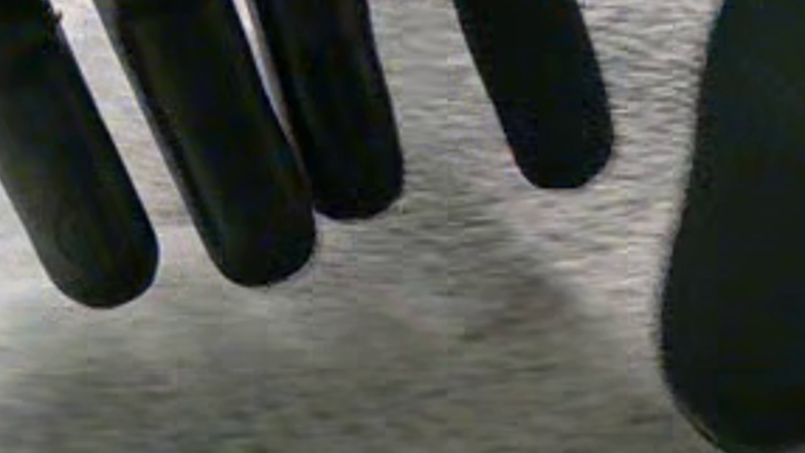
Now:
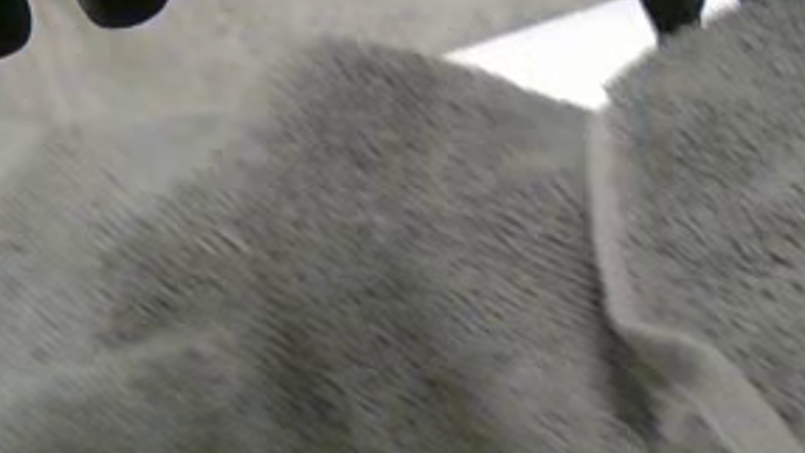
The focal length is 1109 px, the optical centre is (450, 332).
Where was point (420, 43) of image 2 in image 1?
out of view
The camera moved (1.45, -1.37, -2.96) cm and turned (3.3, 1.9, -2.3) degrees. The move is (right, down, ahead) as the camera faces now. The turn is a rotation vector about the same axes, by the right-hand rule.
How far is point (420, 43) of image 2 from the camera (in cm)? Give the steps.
In image 1: out of view, so can't triangulate
Depth by eye ≈ 74.0 cm
